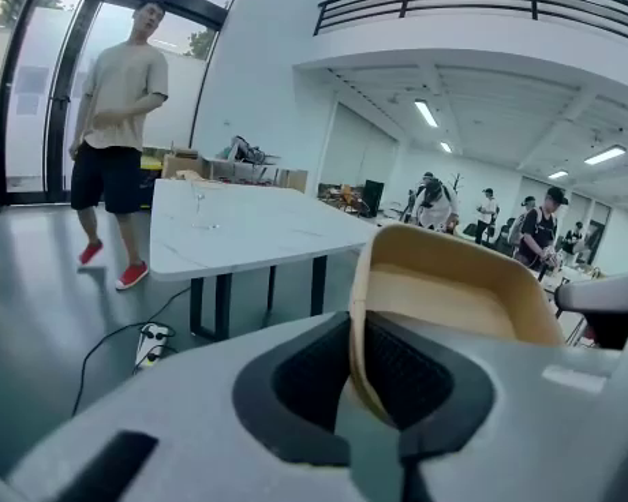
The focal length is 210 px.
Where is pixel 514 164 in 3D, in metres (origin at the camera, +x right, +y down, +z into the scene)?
(4.998, -2.022, 3.413)

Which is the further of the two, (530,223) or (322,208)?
(530,223)

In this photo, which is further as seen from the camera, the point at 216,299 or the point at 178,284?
the point at 178,284

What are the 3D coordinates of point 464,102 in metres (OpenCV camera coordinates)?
(2.441, -2.393, 2.269)

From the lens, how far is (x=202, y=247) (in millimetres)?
371

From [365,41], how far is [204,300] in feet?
9.82

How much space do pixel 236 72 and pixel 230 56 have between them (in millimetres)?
243

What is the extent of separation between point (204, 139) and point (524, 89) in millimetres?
4198

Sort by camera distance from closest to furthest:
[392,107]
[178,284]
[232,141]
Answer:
[178,284], [232,141], [392,107]

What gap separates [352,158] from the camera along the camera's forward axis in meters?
4.47

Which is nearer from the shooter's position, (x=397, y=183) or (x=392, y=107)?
(x=392, y=107)

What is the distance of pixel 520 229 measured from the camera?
1527 millimetres

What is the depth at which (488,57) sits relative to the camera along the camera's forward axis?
92.4cm

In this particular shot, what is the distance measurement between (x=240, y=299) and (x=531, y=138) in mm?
5121

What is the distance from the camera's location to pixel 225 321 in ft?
1.99

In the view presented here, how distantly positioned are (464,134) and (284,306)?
209.37 inches

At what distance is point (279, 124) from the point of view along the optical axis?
2.87m

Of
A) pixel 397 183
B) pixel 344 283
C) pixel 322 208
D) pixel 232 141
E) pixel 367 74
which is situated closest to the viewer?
pixel 322 208

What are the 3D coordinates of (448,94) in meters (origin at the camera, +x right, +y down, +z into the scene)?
(2.084, -2.445, 2.235)

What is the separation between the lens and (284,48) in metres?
2.22

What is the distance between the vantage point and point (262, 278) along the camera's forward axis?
157.9 centimetres

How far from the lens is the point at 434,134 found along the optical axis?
12.973ft

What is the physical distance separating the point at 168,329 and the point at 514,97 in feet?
13.61
